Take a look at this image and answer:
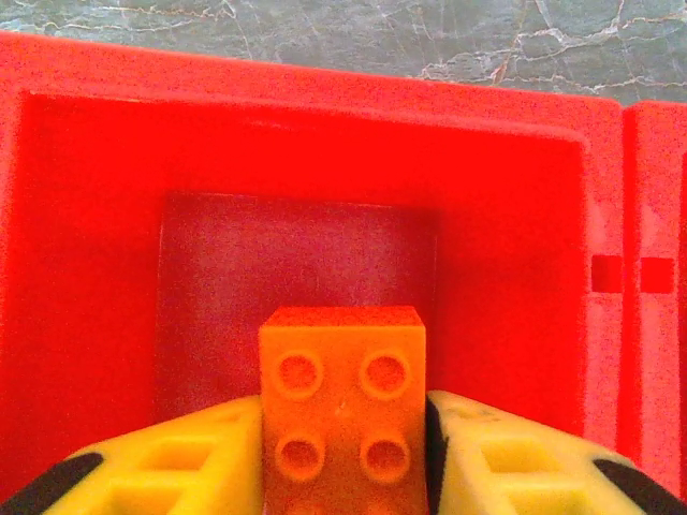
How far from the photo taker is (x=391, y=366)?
81mm

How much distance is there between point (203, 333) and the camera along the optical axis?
0.469ft

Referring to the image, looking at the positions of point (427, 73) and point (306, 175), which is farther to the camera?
point (427, 73)

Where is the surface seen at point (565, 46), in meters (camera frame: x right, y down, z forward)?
(0.091, -0.085, 0.168)

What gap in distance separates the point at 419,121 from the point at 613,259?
1.81 inches

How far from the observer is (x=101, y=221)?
0.345ft

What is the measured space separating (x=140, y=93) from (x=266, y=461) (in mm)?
71

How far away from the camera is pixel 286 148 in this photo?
91 millimetres

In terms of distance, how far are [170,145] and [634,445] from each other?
0.365 feet

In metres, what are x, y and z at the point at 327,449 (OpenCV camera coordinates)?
(-0.002, 0.037, 0.081)

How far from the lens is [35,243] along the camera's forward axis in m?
0.082

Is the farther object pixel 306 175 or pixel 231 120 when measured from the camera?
pixel 306 175

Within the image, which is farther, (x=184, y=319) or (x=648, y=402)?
(x=184, y=319)

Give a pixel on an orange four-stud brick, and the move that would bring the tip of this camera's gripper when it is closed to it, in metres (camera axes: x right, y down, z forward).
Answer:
[344, 408], offset (0.000, -0.006, -0.012)

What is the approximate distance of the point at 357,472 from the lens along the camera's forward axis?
3.23 inches

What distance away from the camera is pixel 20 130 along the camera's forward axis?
72 mm

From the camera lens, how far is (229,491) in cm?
6.8

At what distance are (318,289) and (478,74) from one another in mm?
104
